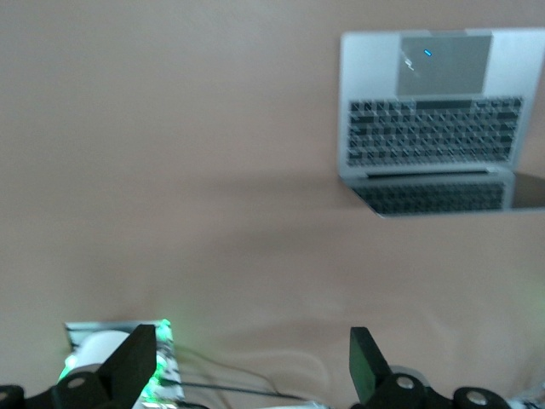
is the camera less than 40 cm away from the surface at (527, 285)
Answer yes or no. no
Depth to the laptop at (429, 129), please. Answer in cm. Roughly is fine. approx. 51 cm
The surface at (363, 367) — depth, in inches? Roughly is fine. approx. 5 in
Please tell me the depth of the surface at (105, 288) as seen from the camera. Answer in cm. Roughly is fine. approx. 60 cm
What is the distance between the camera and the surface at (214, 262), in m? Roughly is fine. approx. 0.59 m
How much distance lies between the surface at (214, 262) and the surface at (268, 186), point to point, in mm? approx. 172 mm
